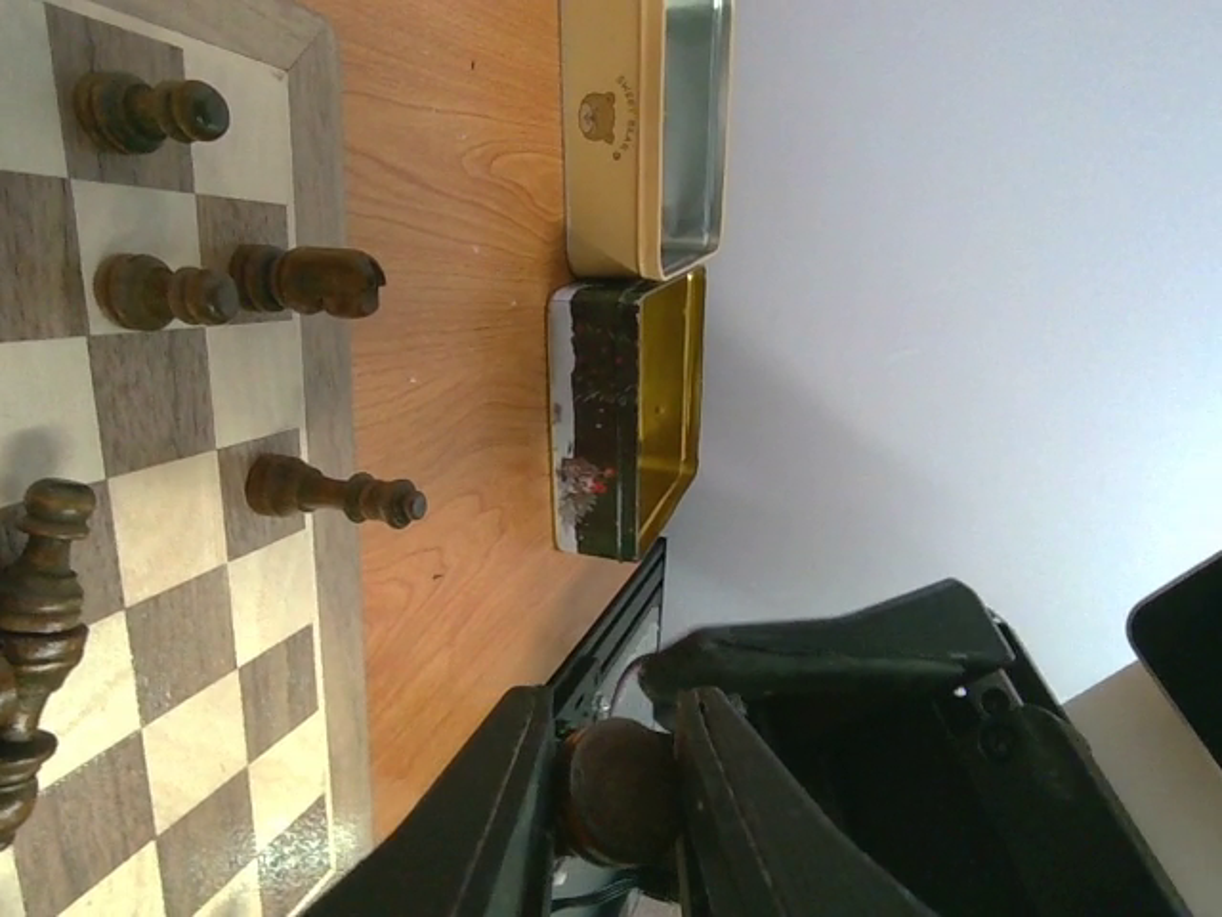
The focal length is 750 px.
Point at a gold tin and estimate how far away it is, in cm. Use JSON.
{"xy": [625, 339], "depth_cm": 41.6}
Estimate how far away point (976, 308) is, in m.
0.61
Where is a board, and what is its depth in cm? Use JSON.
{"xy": [205, 782], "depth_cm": 19.5}
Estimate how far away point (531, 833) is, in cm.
7.3
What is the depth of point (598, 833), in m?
0.08
